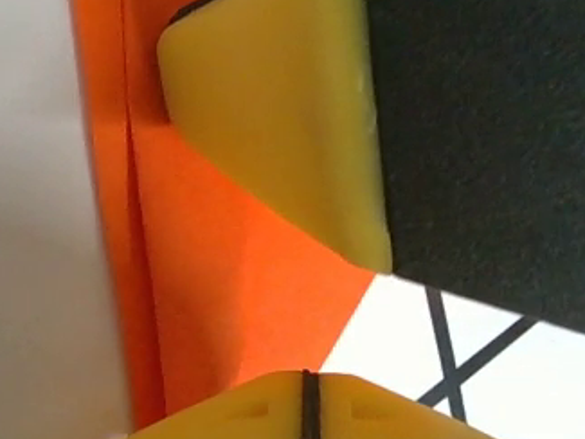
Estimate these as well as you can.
[request] how far between the point at (303, 180) and the point at (2, 337)
Answer in meters. Return JSON.
[reply] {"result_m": 0.044}
[request] At what distance from the camera does the point at (522, 436) appear, in meters? Return JSON.
[reply] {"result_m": 0.162}
[request] distance the point at (152, 222) and the point at (279, 411)
Answer in meters. Return JSON.
[reply] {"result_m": 0.033}
